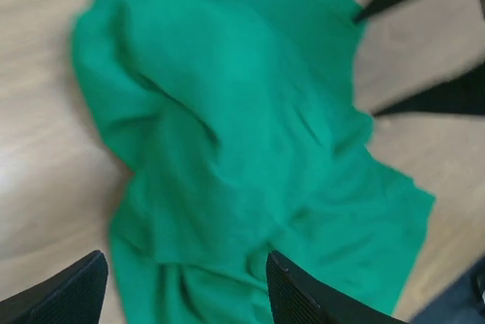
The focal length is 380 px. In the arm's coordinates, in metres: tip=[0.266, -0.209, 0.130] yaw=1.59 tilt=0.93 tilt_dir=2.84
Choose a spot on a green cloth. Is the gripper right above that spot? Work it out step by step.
Green cloth: at (215, 76)
Going straight down, the gripper lands at: (130, 234)
Gap right in the image: about 0.033 m
Gap up in the image: about 0.086 m
Image right, in the arm's axes = (cos(yaw), sin(yaw)) = (cos(1.59), sin(1.59)) = (-0.019, 1.000)
Image up, in the arm's axes = (-sin(yaw), cos(yaw)) = (-1.000, -0.019)
Move = gap right * image right + gap up * image up = 0.033 * (-0.019, 1.000) + 0.086 * (-1.000, -0.019) = (-0.087, 0.031) m
Goal = tip + move = (0.266, -0.209) + (-0.087, 0.031) = (0.179, -0.178) m
Distance to move = sqrt((-0.087)^2 + 0.031^2) = 0.092 m
Lined up (within 0.02 m)? 0.092 >= 0.02, so no
